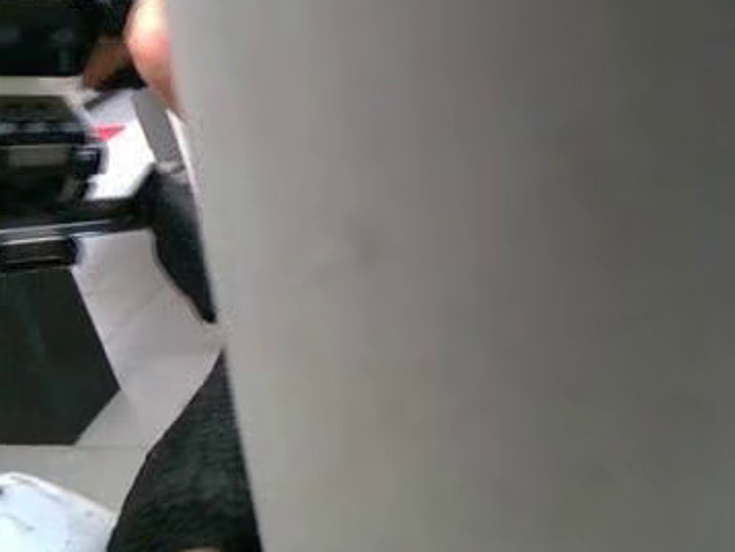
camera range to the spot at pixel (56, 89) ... 27.3 cm
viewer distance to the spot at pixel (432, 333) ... 5.1 cm
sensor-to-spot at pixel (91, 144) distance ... 27.5 cm
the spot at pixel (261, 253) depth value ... 5.7 cm
